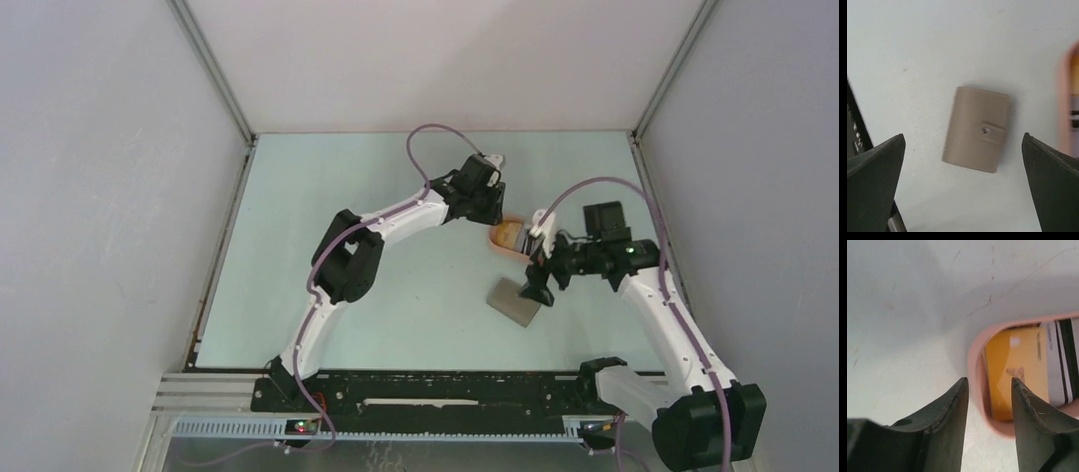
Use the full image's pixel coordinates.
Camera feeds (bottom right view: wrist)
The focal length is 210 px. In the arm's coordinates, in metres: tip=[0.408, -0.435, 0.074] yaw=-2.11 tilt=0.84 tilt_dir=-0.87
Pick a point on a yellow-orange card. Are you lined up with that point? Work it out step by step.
Yellow-orange card: at (1017, 370)
Where the gripper would land if it went straight down: (976, 373)
Offset right in the image ≈ 0.035 m
Offset up in the image ≈ 0.002 m
Image right, in the arm's axes = (cos(yaw), sin(yaw)) = (cos(-2.11), sin(-2.11)) = (-0.513, -0.858)
Image up, in the arm's axes = (-sin(yaw), cos(yaw)) = (0.858, -0.513)
Move = offset right × image right + offset up × image up = 0.035 × (-0.513, -0.858) + 0.002 × (0.858, -0.513) = (-0.016, -0.031) m
Target = tip + move = (0.408, -0.435) + (-0.016, -0.031) = (0.392, -0.466) m
Length of the move = √((-0.016)² + (-0.031)²) = 0.035 m
Lined up (within 0.02 m)? 0.035 ≥ 0.02, so no
